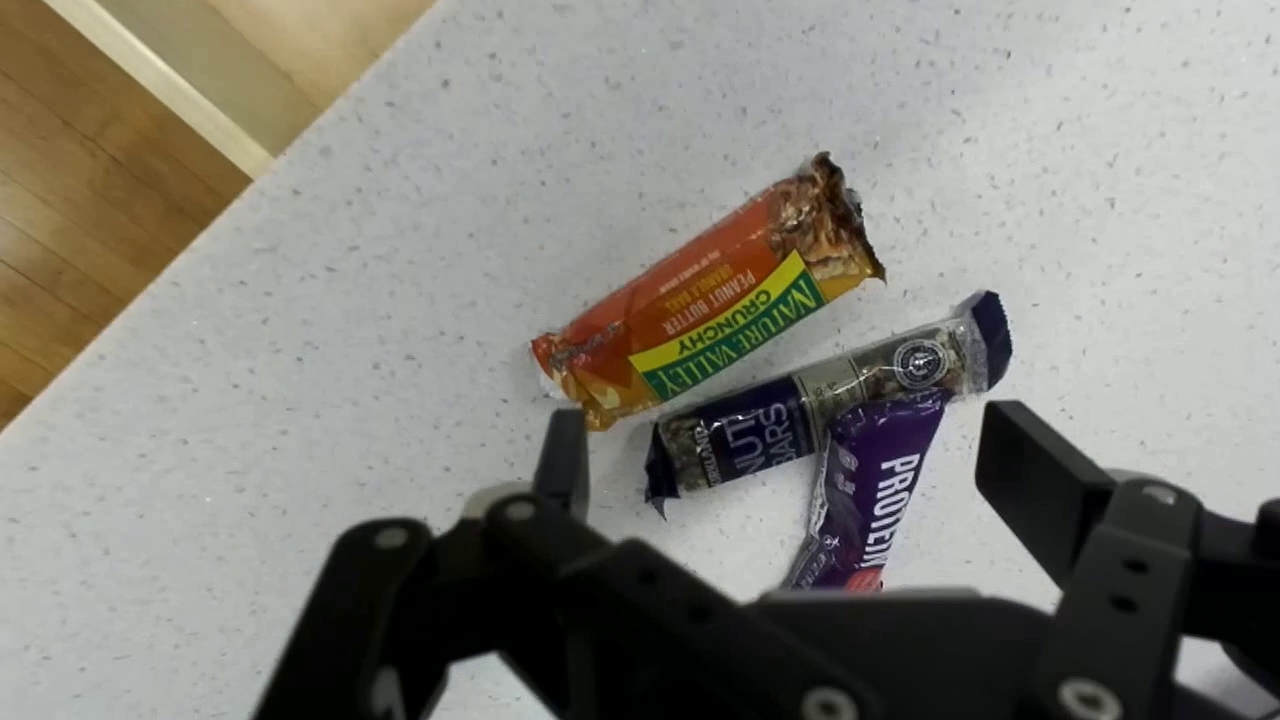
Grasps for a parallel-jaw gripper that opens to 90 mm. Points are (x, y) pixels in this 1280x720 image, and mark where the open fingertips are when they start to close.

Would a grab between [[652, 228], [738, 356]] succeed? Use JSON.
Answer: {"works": true}

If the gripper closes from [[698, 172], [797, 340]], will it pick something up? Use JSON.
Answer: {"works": true}

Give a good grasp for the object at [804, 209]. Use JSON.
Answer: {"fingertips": [[668, 174], [780, 363]]}

